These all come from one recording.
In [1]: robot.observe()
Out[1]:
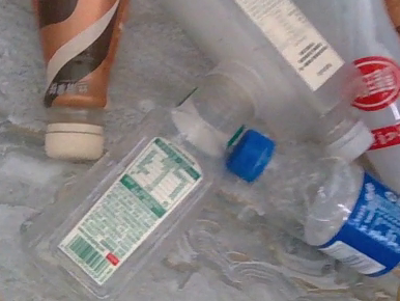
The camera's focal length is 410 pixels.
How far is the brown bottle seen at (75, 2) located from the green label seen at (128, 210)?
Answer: approximately 0.116 m
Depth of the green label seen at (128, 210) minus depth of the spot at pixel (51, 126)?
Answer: approximately -0.032 m
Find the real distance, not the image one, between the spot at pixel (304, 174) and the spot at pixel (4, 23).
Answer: approximately 0.210 m
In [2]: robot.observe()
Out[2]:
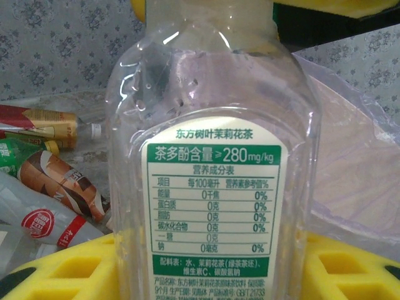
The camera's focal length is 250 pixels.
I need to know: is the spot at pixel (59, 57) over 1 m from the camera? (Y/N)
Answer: N
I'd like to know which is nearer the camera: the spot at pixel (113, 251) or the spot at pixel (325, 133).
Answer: the spot at pixel (113, 251)
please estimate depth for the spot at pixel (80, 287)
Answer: approximately 0.057 m
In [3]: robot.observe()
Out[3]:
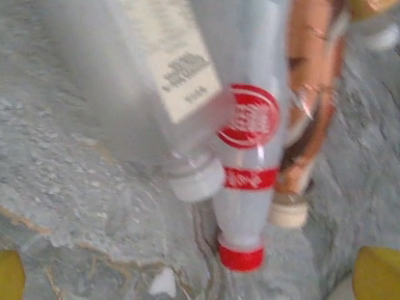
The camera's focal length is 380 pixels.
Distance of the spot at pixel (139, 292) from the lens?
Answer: approximately 0.228 m
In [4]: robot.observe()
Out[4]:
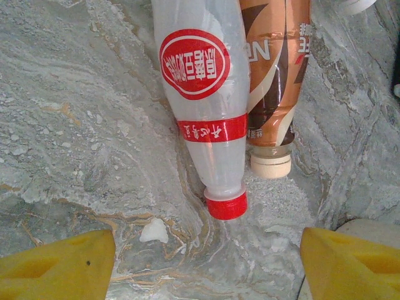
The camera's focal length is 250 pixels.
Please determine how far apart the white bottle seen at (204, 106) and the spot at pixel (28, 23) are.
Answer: approximately 0.104 m
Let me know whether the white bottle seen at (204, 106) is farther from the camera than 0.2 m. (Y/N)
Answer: N
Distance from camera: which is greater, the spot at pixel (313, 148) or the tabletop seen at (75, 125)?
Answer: the spot at pixel (313, 148)
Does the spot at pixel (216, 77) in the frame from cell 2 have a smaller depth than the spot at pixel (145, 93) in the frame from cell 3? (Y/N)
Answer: Y
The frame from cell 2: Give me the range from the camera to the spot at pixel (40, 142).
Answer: approximately 0.403 m
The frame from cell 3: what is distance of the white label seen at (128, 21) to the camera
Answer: approximately 0.144 m
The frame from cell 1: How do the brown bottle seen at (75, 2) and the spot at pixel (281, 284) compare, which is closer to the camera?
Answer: the brown bottle seen at (75, 2)
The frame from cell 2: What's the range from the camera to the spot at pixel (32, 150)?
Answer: approximately 0.381 m
